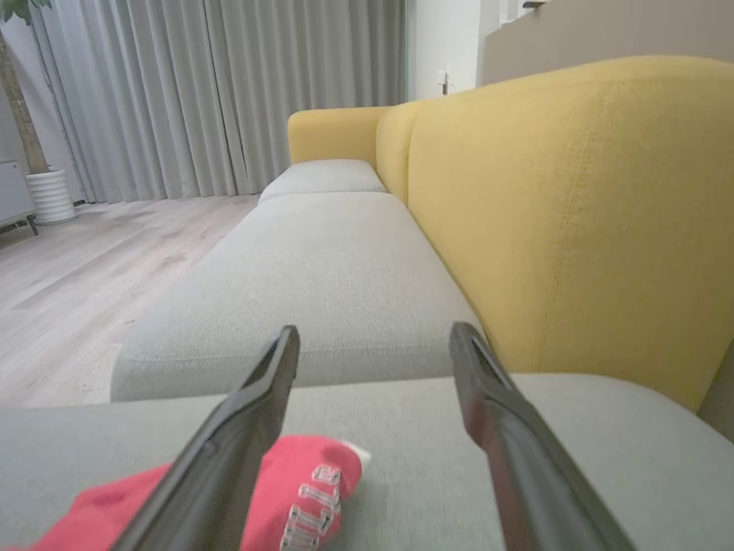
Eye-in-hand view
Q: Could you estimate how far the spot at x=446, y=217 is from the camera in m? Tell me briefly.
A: It's about 0.881 meters away.
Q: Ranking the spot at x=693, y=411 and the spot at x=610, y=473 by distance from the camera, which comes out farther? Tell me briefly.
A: The spot at x=693, y=411, it's more distant.
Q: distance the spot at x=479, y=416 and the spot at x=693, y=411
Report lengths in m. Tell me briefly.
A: I get 0.671 meters.
